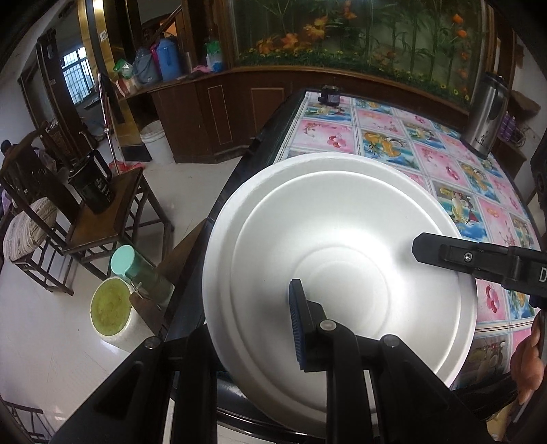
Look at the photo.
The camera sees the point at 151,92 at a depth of 1108 mm.
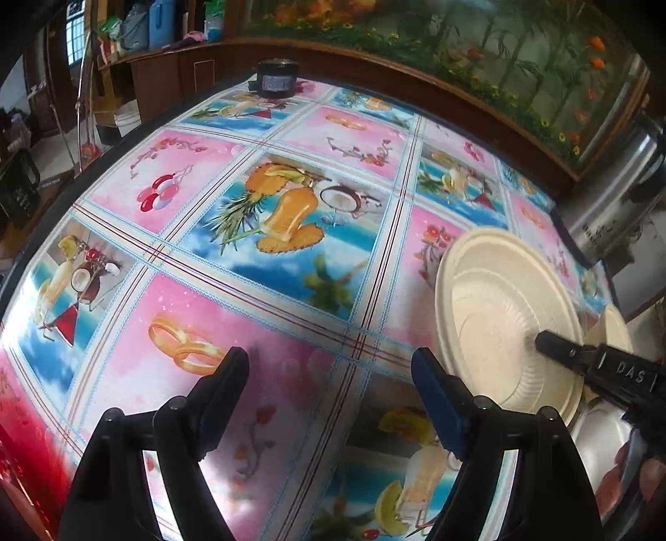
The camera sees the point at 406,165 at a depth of 249 mm.
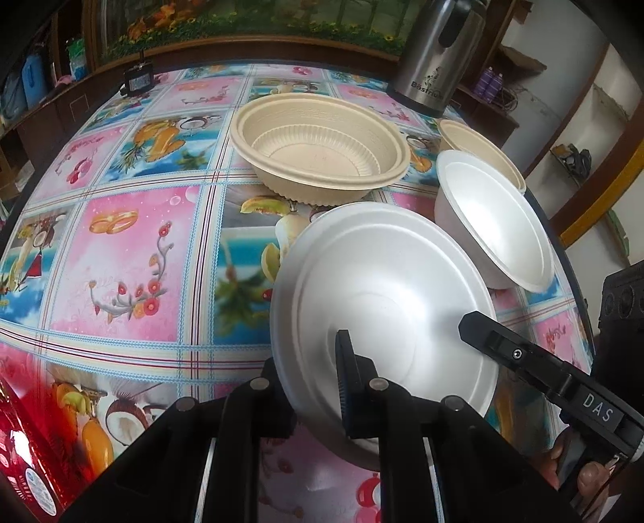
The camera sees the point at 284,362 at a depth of 83 mm.
